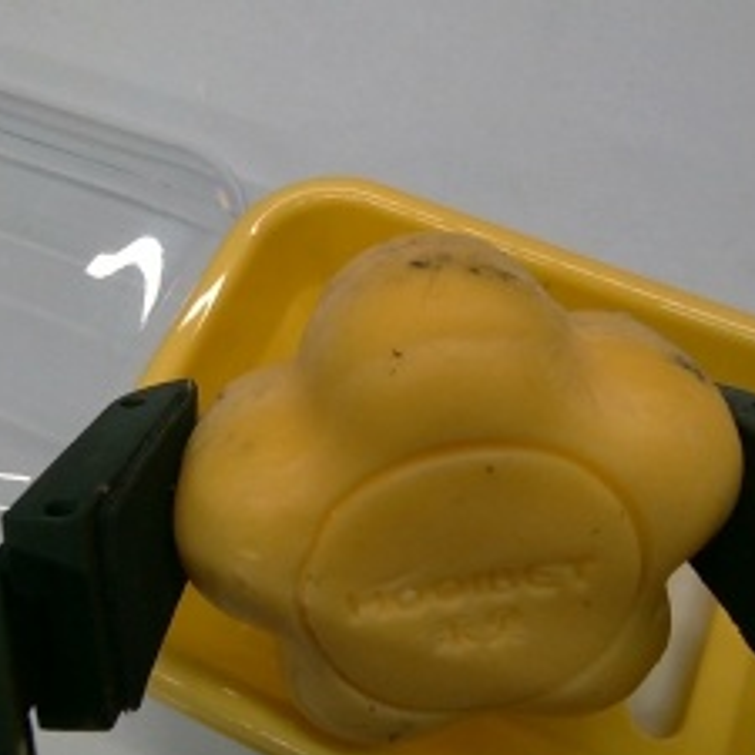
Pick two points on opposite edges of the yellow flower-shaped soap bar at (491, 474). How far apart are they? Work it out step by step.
True size ≈ 5.1 cm
Edge pixels: (292, 680), (636, 327)
Size in the image = √((636 - 292)² + (680 - 327)²) = 493 px
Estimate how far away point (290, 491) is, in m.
0.07
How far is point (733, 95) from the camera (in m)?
0.18
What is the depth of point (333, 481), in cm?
6.7
